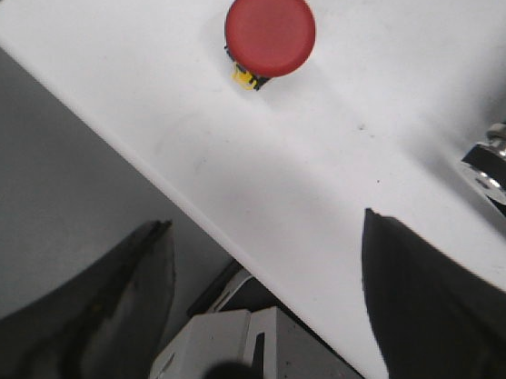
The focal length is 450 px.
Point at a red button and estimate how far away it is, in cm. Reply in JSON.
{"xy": [269, 19], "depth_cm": 18.8}
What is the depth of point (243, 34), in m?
0.19
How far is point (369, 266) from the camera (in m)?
0.12
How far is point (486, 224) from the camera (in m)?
0.27
